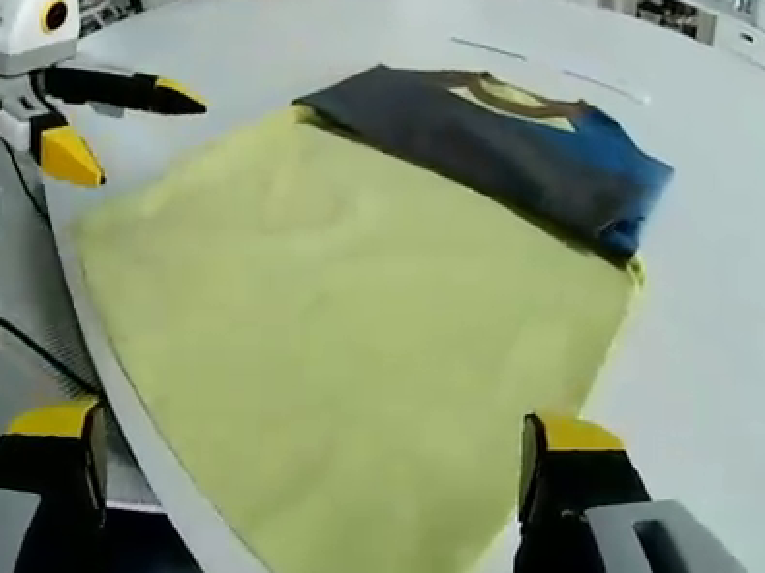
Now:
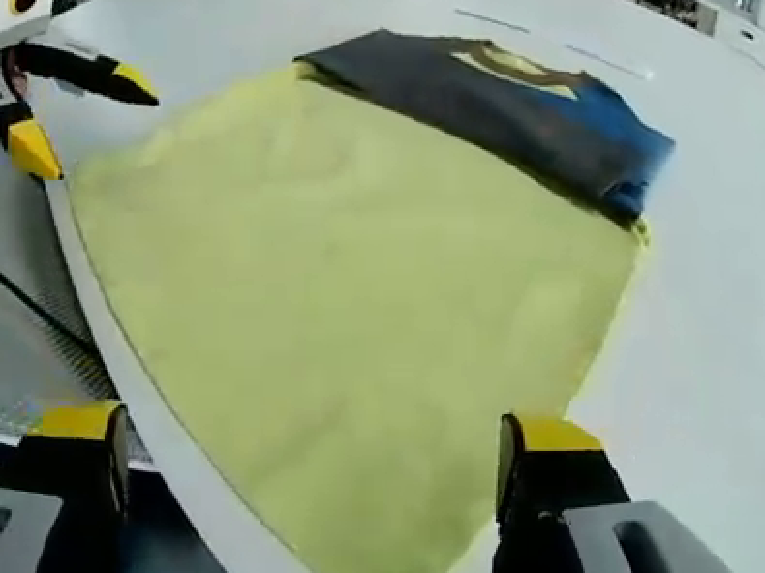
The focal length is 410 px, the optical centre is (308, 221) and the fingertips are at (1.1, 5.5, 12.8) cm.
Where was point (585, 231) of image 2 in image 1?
[579, 273]
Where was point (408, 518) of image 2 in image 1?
[398, 559]
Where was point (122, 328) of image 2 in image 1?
[129, 377]
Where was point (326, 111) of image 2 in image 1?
[323, 154]
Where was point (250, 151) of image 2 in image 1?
[250, 198]
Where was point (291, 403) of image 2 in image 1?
[288, 450]
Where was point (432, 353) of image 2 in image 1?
[425, 399]
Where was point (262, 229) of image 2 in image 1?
[261, 280]
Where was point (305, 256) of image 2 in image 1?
[302, 306]
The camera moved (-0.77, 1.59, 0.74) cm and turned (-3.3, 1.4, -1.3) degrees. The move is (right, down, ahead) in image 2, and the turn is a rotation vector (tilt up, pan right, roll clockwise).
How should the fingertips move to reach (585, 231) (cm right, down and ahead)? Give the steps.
Same point in image 1: (579, 273)
Lens distortion: too large to triangulate
Estimated depth ≈ 19.7 cm
Right of the camera ≈ 16.0 cm
Down from the camera ≈ 0.6 cm
Offset = (right, down, depth) - fingertips = (16.0, 0.6, 19.7) - (1.1, 5.5, 12.8) = (14.9, -4.9, 6.9) cm
Would closing now pinch that exact spot? no
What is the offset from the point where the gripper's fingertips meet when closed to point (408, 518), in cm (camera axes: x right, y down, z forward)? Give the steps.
Same point in image 1: (398, 559)
Lens distortion: noticeable, but triangulation still works here
Corrected for the turn = (398, 559) rotated by (3.3, -1.4, 1.3) degrees = (377, 521)
Shift in x = 377 - 408 = -31 px
Pixels from centre = 377 - 308 = 69 px
Depth = (focal length × move right - pixels from centre × move ahead) / shift = (410 × (-0.77) - 69 × 0.74) / (-31) = (-315.7 - 51.06) / (-31) = -366.76 / (-31) = 11.8 cm
Right of the camera ≈ 3.7 cm
Down from the camera ≈ 10.9 cm
Offset = (right, down, depth) - fingertips = (3.7, 10.9, 11.8) - (1.1, 5.5, 12.8) = (2.6, 5.4, -1.0) cm
Would closing now pinch that exact spot? no
